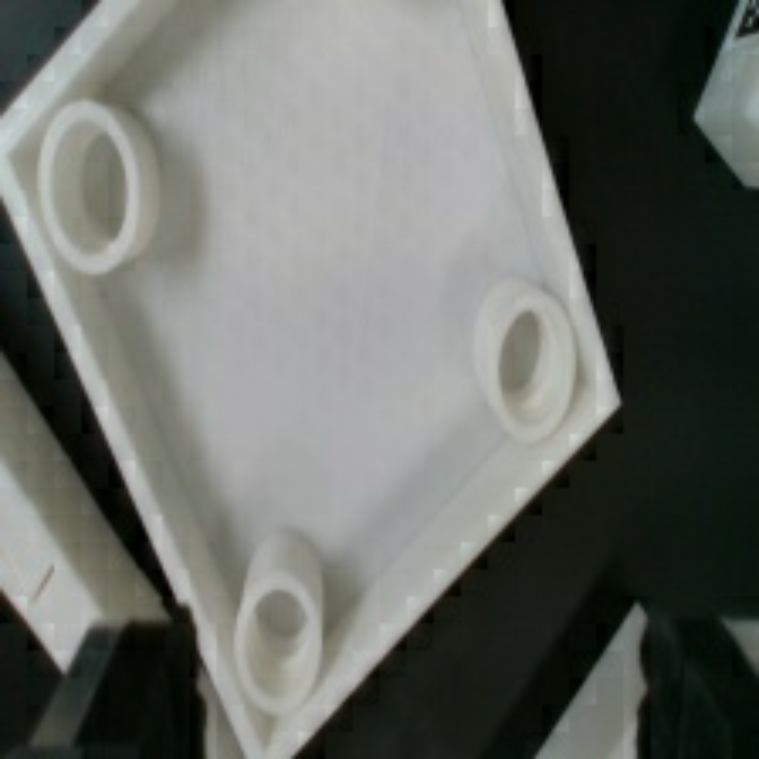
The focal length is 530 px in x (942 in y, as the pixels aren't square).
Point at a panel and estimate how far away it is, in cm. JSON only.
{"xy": [323, 340], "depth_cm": 21.9}
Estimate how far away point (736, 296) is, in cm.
23.5
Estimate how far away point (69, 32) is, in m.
0.200
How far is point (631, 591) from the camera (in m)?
0.247
